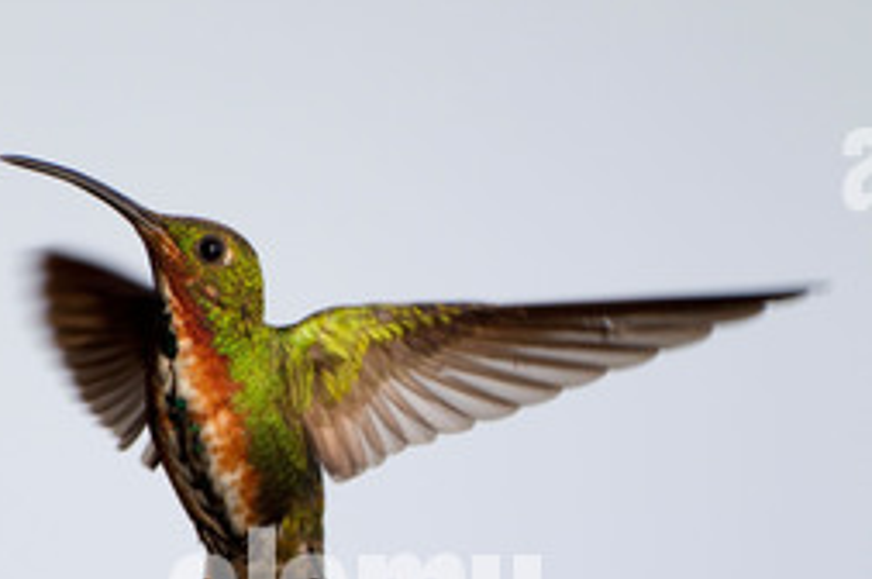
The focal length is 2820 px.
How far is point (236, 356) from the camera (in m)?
0.400
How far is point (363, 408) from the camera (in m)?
0.430
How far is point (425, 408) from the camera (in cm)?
43.1
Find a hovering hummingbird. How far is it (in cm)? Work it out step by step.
Location: (308, 425)
Edge pixels: (122, 446), (797, 294)
Size in pixels = sqrt((797 - 122)**2 + (446 - 294)**2) = 692 px
Physical size ~ 10.0 cm
Depth = focal length * physical size / size in pixels = 2820 * 10.0 / 692 = 40.8 cm
